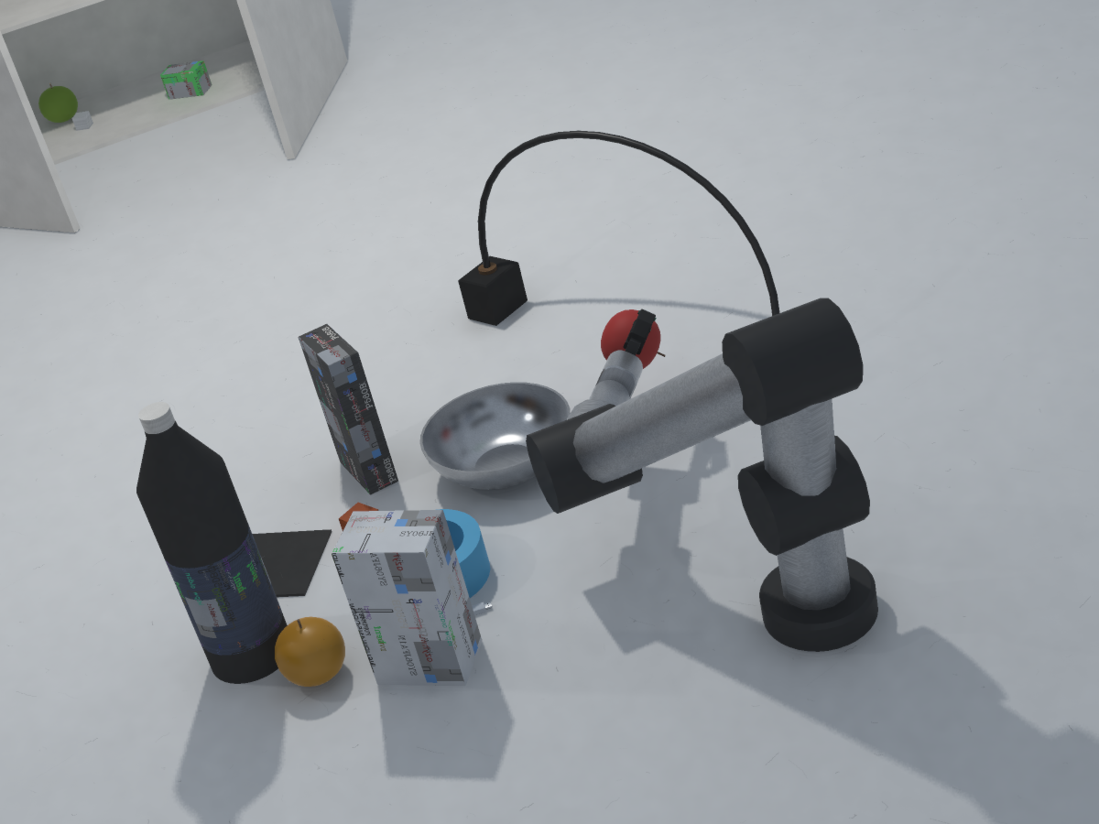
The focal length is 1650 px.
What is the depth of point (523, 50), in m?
2.963
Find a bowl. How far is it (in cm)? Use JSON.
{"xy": [490, 433], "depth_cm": 194.7}
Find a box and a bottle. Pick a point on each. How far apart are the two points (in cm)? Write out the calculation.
Box: pixel (408, 597), depth ≈ 155.6 cm
Bottle: pixel (209, 549), depth ≈ 158.8 cm
Difference in the image plane ≈ 19.9 cm
Depth difference = 158.8 - 155.6 = 3.2 cm
Total distance = √(difference in the image plane² + depth difference²) = √(19.9² + 3.2²) = 20.2 cm
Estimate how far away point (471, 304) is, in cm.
217.9
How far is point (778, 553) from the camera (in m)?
1.494
